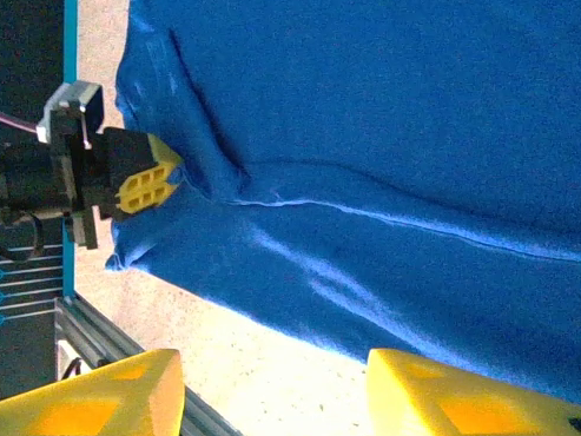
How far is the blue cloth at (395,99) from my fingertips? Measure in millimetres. About 190 millimetres
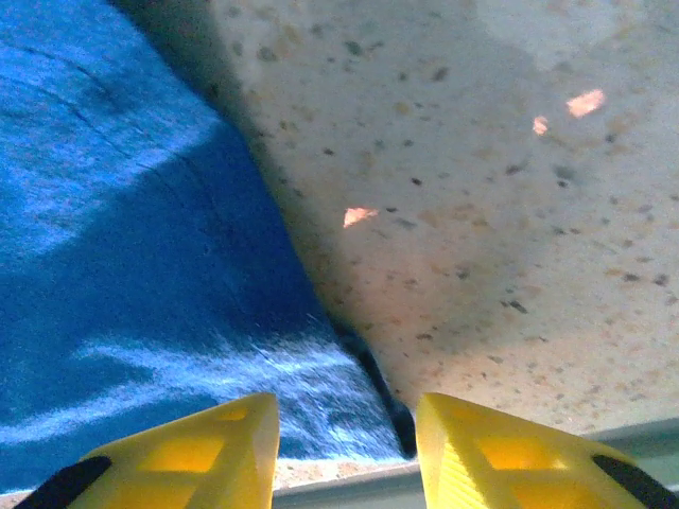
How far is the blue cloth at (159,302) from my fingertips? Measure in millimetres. About 49 millimetres
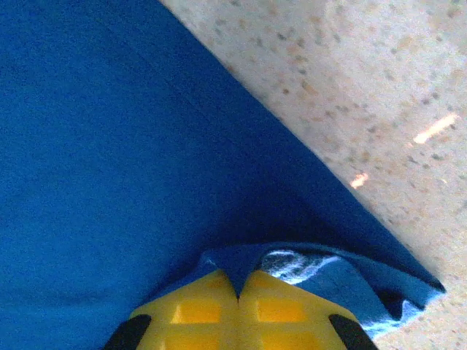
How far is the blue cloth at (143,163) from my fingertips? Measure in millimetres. About 64 millimetres
